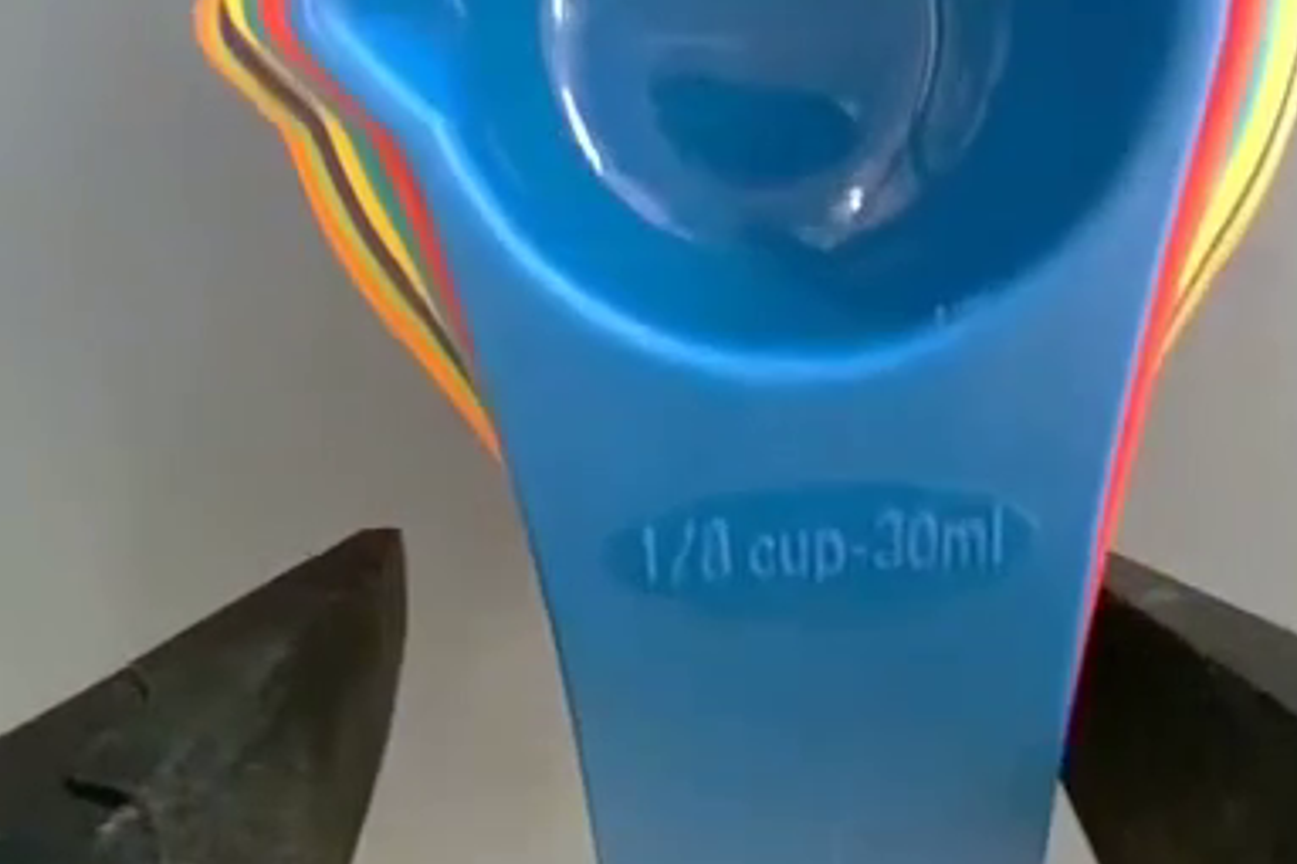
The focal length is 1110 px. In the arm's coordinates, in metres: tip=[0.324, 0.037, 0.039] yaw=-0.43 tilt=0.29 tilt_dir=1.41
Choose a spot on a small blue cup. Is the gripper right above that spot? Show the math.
Small blue cup: pixel (746, 49)
Spot straight below the gripper: (736, 596)
Offset right in the image: about 0.000 m
Offset up in the image: about 0.046 m
Image right, in the arm's axes = (cos(yaw), sin(yaw)) = (cos(-0.43), sin(-0.43)) = (0.909, -0.417)
Image up, in the arm's axes = (-sin(yaw), cos(yaw)) = (0.417, 0.909)
Move = offset right * image right + offset up * image up = 0.000 * (0.909, -0.417) + 0.046 * (0.417, 0.909) = (0.019, 0.042) m
Goal = tip + move = (0.324, 0.037) + (0.019, 0.042) = (0.343, 0.079) m
Distance to move = sqrt(0.019^2 + 0.042^2) = 0.046 m
Lined up (within 0.02 m)? 0.046 >= 0.02, so no
